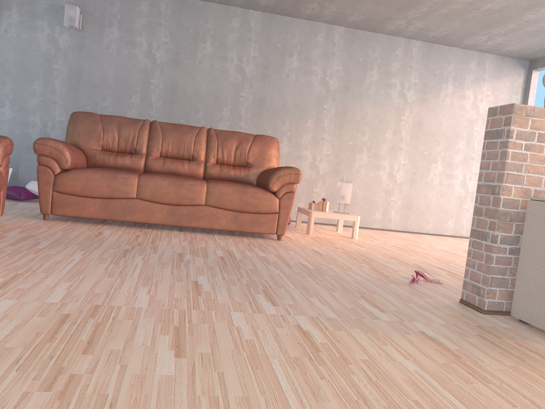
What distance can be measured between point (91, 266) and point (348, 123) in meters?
4.23

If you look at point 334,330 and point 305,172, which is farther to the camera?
point 305,172

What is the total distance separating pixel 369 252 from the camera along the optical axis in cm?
407

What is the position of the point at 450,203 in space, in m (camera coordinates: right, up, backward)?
(2.39, 0.01, -6.32)

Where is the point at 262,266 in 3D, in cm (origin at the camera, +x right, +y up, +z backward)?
(-6, -38, -293)

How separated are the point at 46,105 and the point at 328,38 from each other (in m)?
3.39

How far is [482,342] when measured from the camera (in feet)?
6.26

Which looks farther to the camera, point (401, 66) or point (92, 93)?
point (401, 66)

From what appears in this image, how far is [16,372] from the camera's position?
1212 mm

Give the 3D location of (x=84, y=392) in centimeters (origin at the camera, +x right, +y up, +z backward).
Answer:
(-46, -46, -115)

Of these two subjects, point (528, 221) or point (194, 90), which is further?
point (194, 90)

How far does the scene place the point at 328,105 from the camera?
589 cm

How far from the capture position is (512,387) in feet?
4.86

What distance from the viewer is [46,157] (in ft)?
12.1

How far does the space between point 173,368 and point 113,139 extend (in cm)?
352

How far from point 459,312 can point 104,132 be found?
3.48 meters

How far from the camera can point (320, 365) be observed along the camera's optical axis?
148 centimetres

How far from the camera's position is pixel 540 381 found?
1563 millimetres

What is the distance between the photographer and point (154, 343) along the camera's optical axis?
1509mm

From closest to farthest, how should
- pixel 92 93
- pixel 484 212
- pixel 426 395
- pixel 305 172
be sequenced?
pixel 426 395, pixel 484 212, pixel 92 93, pixel 305 172

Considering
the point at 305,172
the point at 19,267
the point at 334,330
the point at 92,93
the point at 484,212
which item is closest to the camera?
the point at 334,330

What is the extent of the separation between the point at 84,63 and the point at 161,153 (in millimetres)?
1693

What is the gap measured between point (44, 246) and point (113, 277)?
2.56ft
